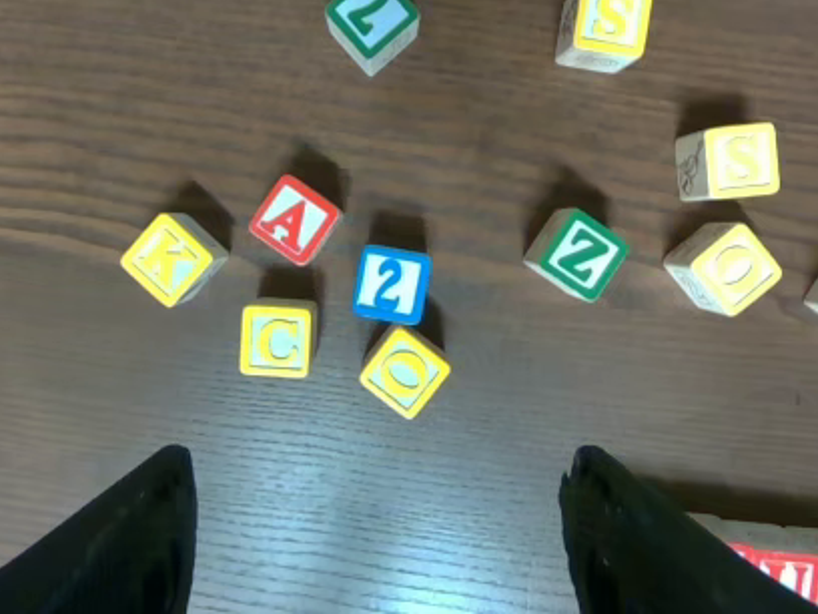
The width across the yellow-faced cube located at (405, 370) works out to 3 cm.
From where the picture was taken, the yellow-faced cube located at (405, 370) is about 28 cm away.
